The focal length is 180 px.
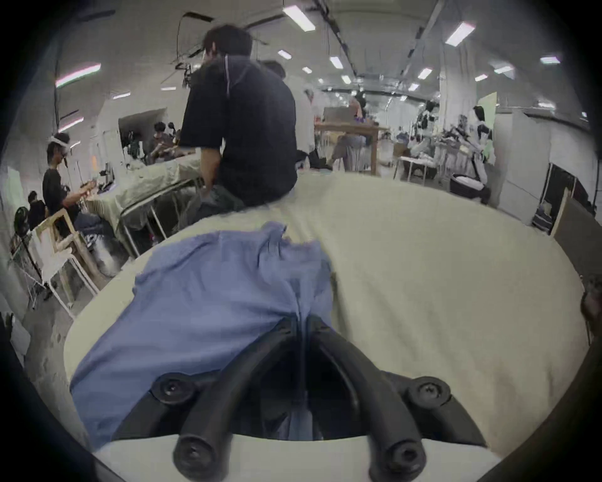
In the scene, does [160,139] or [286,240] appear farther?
[160,139]

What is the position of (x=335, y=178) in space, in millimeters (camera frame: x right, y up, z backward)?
(157, 298, -794)

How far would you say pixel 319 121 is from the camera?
169.8 cm

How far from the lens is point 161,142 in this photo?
213.2cm

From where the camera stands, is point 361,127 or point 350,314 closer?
point 350,314

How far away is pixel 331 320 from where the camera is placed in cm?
22.7

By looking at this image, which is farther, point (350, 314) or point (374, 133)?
point (374, 133)

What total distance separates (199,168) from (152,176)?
0.395 m

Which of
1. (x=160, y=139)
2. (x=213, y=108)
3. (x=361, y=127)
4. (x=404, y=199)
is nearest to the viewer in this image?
(x=213, y=108)

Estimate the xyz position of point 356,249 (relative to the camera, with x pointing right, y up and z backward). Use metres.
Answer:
(0.112, -0.017, -0.357)

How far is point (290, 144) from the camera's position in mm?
558

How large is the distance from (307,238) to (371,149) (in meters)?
1.420

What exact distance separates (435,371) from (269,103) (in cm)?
66.6

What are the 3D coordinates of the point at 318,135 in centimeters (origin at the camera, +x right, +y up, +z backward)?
(22.9, 141.8, -210.1)

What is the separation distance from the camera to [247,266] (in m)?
0.273

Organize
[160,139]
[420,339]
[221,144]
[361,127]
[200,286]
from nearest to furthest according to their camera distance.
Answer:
[420,339] → [200,286] → [221,144] → [361,127] → [160,139]

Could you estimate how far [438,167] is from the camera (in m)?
2.489

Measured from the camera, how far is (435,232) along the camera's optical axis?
1.312 ft

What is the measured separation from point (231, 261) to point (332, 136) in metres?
2.338

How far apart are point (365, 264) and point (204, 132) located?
49.3 cm

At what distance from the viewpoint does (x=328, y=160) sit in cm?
216.9

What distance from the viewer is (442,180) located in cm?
263.6

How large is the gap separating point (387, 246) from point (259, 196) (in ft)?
1.285
